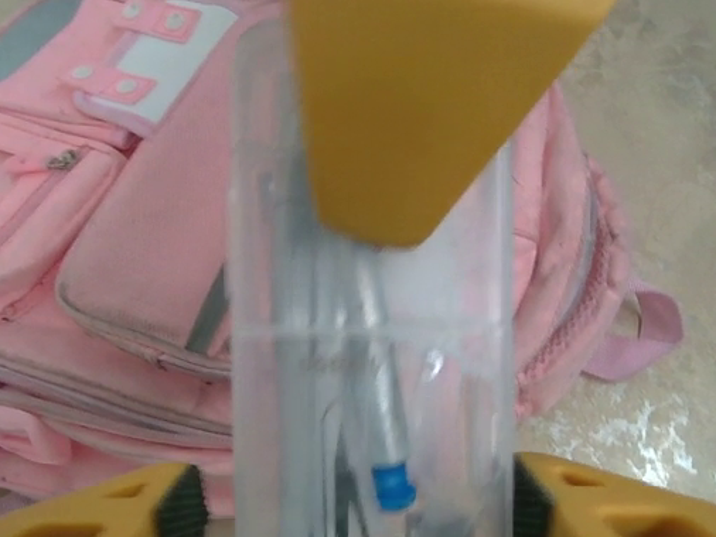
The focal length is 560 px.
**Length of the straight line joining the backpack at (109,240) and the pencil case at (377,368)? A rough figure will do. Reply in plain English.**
A straight line from the backpack at (109,240) to the pencil case at (377,368) would be 180 millimeters long.

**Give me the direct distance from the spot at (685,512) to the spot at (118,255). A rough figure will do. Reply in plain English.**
The real-world distance between the spot at (685,512) and the spot at (118,255) is approximately 211 millimeters.

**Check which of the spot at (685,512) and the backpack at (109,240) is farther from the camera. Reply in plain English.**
Comparing how far the spot at (685,512) and the backpack at (109,240) are from the camera, the farther is the backpack at (109,240).

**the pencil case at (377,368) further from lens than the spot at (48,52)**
No

